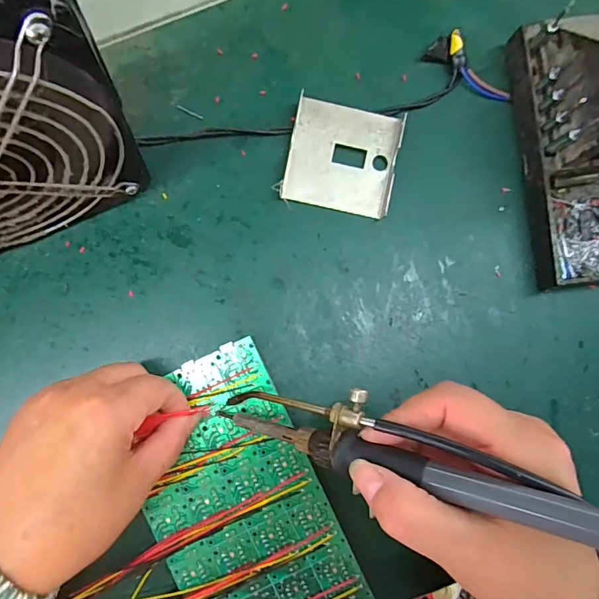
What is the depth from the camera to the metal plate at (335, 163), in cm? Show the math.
Edges: (288, 148), (394, 171)
Actual span across the line of sight: about 6.9 cm
Span in the image = sqrt((394 - 288)^2 + (171 - 148)^2) = 108 px
Focal length: about 440 px
Distance from the camera = focal length * actual span / span in the image = 440 * 6.9 / 108 = 28.1 cm
